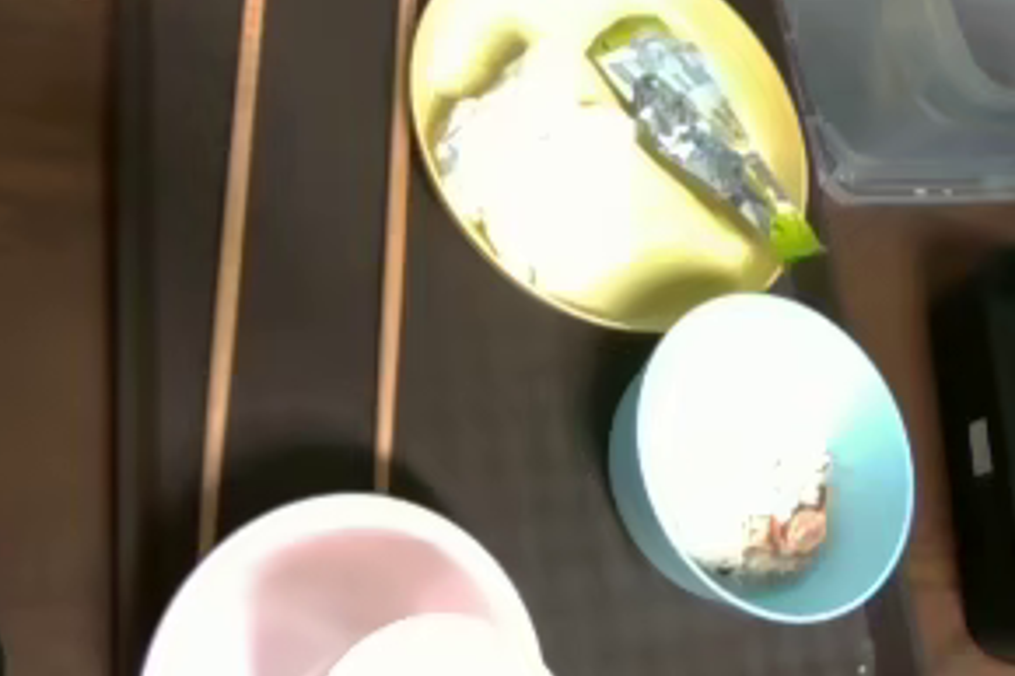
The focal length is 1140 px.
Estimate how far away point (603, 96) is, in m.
0.496
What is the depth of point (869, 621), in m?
0.457
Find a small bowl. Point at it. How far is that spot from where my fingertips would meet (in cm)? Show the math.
Where the fingertips would meet: pixel (515, 625), depth: about 9.5 cm
Small bowl: pixel (754, 373), depth: about 45.9 cm
Forward = object depth - fingertip depth = 45.9 - 9.5 = 36.4 cm
Right of the fingertips: about 9.3 cm
Down from the fingertips: about 2.7 cm
Distance = sqrt(forward^2 + right^2 + down^2) = sqrt(36.4^2 + 9.3^2 + 2.7^2) = 37.7 cm
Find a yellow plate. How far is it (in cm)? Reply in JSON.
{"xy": [652, 253], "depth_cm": 47.6}
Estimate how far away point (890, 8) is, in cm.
48.9
